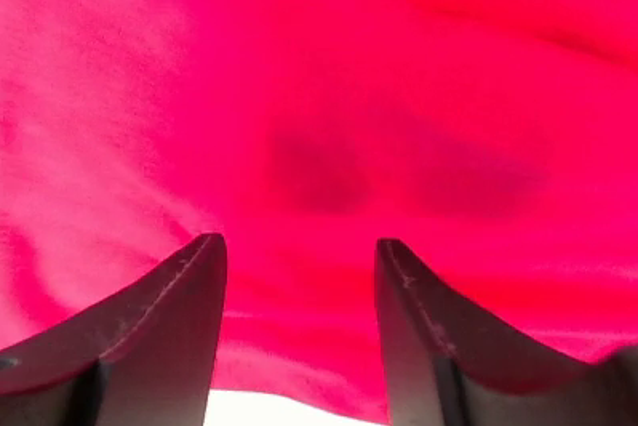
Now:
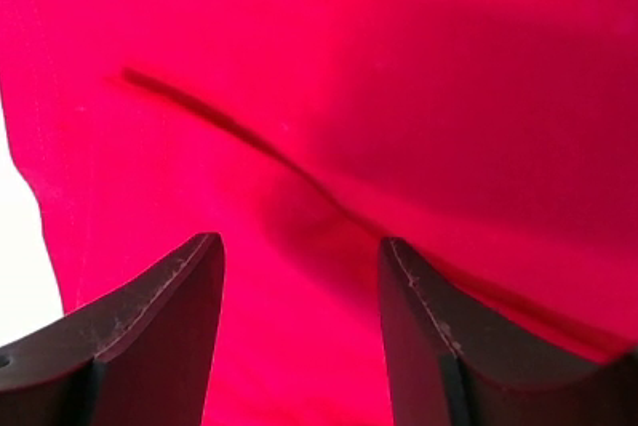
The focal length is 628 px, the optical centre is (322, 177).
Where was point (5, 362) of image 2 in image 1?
on the gripper
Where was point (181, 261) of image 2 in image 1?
on the gripper
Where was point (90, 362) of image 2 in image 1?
on the gripper
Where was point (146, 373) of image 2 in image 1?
on the gripper
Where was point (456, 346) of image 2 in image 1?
on the gripper
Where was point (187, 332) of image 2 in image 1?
on the gripper
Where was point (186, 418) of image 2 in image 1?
on the gripper
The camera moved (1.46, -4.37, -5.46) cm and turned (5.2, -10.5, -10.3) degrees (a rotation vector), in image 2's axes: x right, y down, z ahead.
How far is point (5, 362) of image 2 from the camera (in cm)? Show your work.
Same point in image 1: it moves with the camera, so can't triangulate
Depth by eye ~ 7.5 cm
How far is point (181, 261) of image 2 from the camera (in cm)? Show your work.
Same point in image 1: it moves with the camera, so can't triangulate
Depth by eye ~ 12.4 cm
